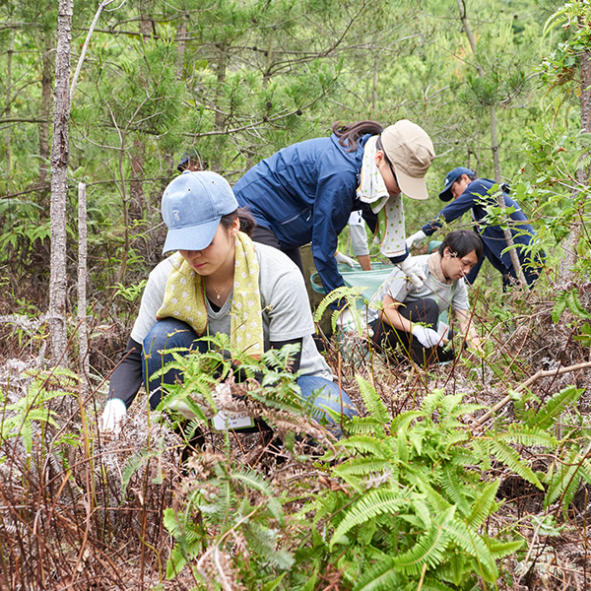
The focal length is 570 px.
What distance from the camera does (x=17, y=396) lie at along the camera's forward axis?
1640 millimetres

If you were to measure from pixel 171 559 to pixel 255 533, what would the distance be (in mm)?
215

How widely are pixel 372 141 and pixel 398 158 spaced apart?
0.19 meters

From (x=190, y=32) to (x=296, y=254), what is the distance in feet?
9.29

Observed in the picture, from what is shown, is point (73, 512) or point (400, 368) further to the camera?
point (400, 368)

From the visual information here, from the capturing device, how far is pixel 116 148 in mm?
4246

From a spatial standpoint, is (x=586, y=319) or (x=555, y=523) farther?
(x=586, y=319)

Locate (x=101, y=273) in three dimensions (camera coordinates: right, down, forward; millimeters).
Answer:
(-1549, -177, 4523)

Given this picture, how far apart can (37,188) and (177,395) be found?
4089 mm

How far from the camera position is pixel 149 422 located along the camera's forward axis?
4.83ft

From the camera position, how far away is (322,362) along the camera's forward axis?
2197mm

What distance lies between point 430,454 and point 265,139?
4.33 meters

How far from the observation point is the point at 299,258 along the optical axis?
11.6 feet

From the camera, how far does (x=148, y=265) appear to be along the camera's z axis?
4.97 m

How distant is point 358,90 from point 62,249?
7630 mm

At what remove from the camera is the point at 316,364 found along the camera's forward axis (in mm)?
2154

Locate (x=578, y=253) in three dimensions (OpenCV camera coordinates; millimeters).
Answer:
(1015, -150, 2025)

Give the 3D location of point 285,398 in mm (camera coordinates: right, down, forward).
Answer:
(-23, 224, 1230)

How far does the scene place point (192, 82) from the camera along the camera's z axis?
17.0 ft

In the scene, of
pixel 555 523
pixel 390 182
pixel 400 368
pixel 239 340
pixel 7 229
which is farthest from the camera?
pixel 7 229

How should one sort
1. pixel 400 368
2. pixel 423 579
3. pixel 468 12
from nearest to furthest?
pixel 423 579 → pixel 400 368 → pixel 468 12

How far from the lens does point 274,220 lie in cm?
314

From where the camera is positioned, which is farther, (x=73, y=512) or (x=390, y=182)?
(x=390, y=182)
